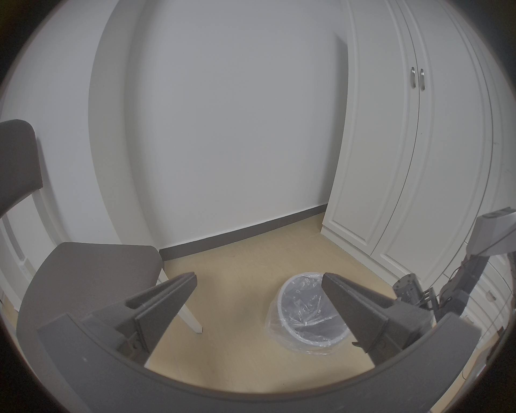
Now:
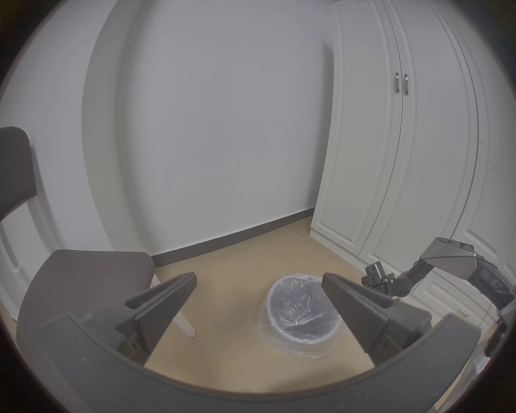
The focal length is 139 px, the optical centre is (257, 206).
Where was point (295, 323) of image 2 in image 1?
[304, 323]
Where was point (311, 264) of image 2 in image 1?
[322, 262]
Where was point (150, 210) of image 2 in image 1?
[160, 203]
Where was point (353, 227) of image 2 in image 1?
[366, 226]
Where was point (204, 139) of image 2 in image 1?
[215, 132]
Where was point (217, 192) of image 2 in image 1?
[228, 186]
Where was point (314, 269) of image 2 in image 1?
[325, 268]
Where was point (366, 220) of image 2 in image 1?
[380, 219]
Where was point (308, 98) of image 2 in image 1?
[322, 91]
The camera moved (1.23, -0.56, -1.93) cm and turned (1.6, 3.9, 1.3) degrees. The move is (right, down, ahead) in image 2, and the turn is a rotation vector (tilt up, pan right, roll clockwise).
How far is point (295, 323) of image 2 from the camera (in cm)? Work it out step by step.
Same point in image 1: (304, 323)
Lens distortion: too large to triangulate
Depth: about 38.4 cm
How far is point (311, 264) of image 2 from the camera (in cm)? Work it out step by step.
Same point in image 1: (322, 262)
Lens distortion: too large to triangulate
Depth: about 78.6 cm
